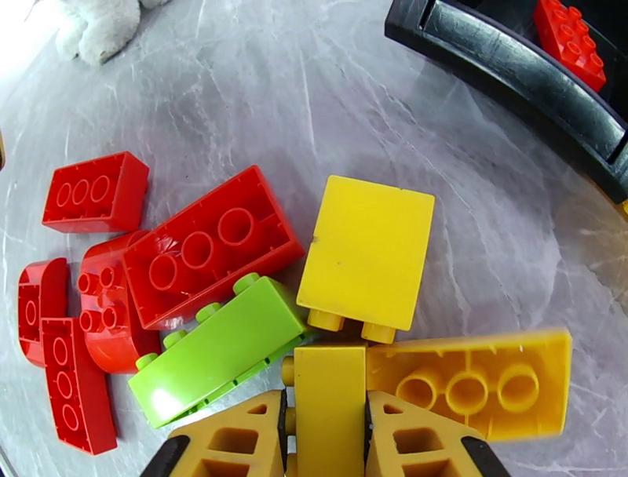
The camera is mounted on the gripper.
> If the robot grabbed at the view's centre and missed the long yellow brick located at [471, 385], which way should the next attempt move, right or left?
right
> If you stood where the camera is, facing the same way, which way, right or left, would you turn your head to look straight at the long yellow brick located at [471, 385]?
right
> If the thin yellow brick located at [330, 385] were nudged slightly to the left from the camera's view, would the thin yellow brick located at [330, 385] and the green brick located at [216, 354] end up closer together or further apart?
closer together
